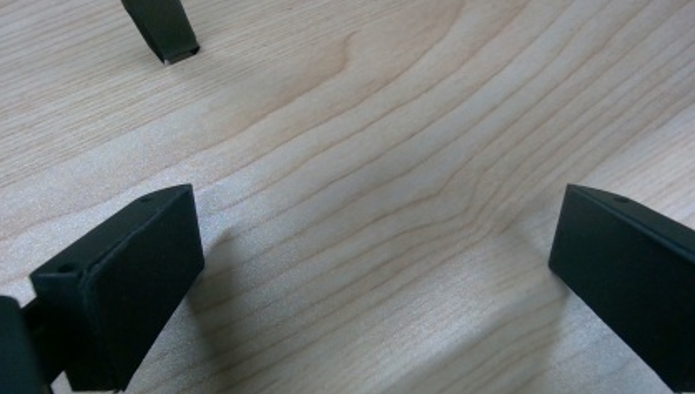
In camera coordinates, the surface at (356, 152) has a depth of 14.9 cm.
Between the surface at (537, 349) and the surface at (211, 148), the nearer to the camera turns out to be the surface at (537, 349).
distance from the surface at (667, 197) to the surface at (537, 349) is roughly 8.7 cm
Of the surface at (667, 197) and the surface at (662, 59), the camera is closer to the surface at (667, 197).
